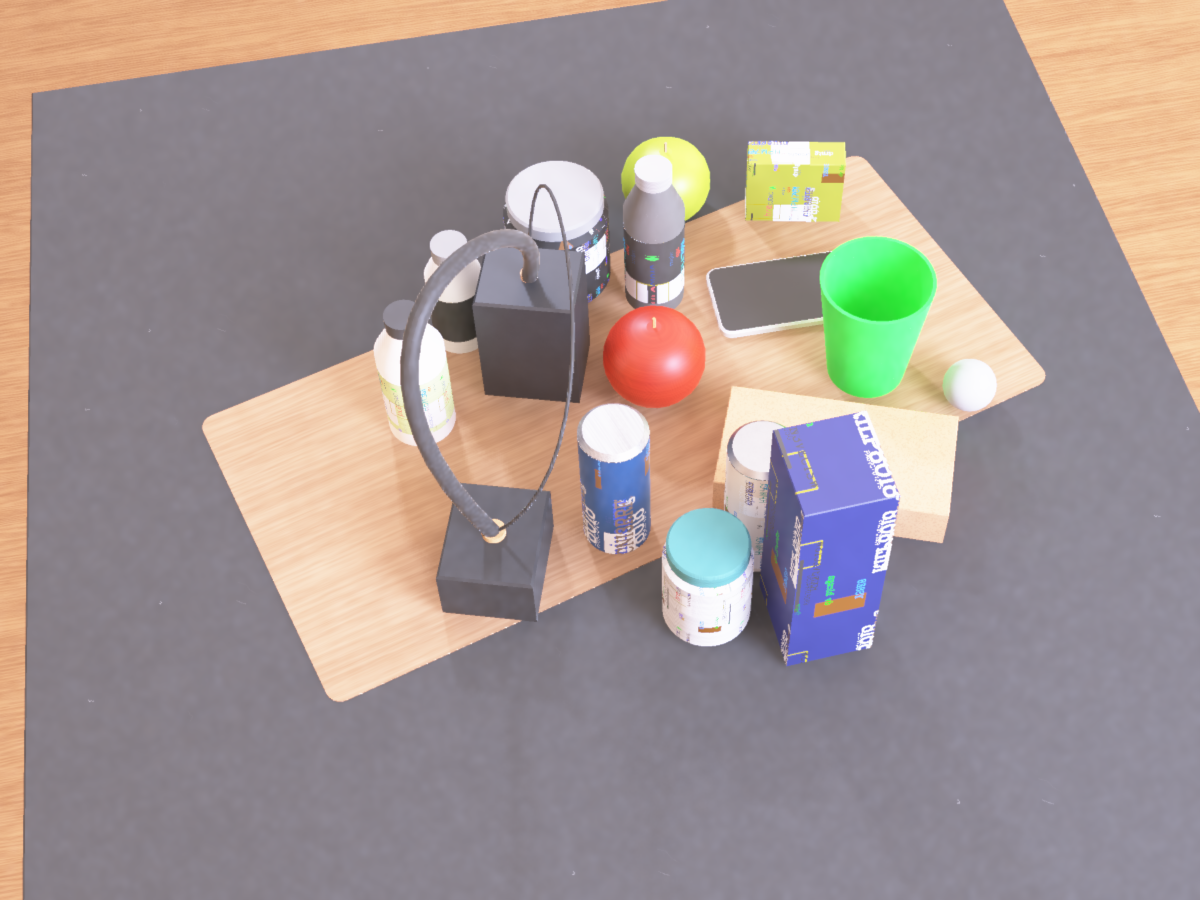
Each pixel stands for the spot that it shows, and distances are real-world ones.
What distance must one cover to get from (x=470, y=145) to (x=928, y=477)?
0.559 m

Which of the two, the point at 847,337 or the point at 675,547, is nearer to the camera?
the point at 675,547

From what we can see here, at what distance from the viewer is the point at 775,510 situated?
48.31 inches

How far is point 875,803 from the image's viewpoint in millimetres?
1242

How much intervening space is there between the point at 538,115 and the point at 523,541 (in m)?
0.513

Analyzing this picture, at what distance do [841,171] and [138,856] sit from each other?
799mm

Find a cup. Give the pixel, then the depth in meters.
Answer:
[873,294], 1.443 meters

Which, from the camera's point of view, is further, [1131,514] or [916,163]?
[916,163]

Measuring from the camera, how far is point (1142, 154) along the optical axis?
2849mm

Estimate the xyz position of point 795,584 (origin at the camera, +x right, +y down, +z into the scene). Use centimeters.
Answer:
(13.5, 9.3, 121.2)

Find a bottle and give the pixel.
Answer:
(654,237)

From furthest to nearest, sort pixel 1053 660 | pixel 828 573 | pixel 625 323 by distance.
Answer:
pixel 625 323, pixel 1053 660, pixel 828 573

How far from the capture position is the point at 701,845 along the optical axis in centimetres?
122.8

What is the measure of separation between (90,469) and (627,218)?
0.485m

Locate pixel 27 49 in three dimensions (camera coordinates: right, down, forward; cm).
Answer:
(-100.8, -70.5, 308.0)

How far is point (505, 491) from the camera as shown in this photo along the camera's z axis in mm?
1341

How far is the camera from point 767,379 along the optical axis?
1.462m

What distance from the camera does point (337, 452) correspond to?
1.433 meters

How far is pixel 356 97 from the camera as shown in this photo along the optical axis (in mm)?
1675
